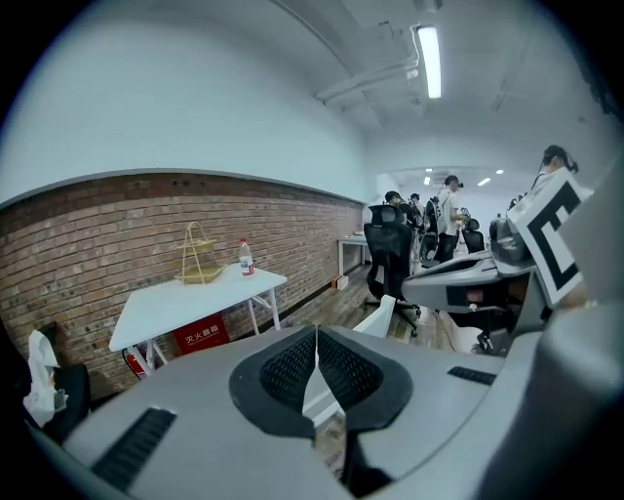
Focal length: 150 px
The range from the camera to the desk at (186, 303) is 1.6 ft.
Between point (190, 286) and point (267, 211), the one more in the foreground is point (190, 286).
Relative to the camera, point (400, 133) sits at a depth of 7.1 ft.
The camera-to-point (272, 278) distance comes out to 2.5 ft.
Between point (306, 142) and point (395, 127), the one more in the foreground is point (306, 142).
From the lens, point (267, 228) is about 4.3 ft away.
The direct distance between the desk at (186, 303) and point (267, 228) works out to 3.0 ft.
